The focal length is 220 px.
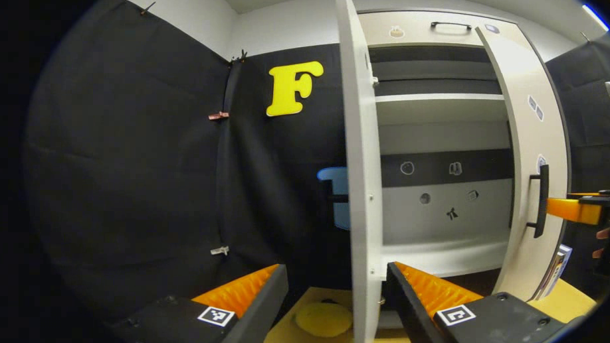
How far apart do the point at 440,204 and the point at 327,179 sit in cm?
48.7

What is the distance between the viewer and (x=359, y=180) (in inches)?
6.90

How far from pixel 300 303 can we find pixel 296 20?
6.182ft

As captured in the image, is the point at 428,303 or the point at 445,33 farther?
the point at 445,33

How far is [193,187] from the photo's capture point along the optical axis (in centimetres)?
82.4

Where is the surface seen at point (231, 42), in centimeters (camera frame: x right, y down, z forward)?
(-64.0, -115.9, 134.2)

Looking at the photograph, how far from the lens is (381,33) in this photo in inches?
15.32

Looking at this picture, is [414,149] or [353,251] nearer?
[353,251]

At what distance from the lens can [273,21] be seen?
1213 mm

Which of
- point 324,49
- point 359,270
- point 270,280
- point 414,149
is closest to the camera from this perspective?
point 270,280

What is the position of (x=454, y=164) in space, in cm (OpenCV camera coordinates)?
(47.6, -2.4, 56.1)

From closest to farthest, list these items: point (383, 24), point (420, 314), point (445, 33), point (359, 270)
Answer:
point (420, 314) < point (359, 270) < point (445, 33) < point (383, 24)

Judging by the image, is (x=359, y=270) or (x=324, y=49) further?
(x=324, y=49)

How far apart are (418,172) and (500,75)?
0.425m

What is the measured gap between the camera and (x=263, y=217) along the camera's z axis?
975 millimetres

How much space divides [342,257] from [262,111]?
34.28 inches

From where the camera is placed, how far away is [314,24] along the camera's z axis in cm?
106.9

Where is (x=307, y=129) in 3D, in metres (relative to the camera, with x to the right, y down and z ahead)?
(0.008, -0.217, 0.941)

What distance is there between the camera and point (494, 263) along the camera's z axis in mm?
313

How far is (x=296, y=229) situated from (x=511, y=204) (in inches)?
35.94

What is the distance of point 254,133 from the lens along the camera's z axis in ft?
3.204

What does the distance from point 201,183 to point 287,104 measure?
566mm

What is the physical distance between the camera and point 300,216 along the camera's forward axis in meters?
0.946
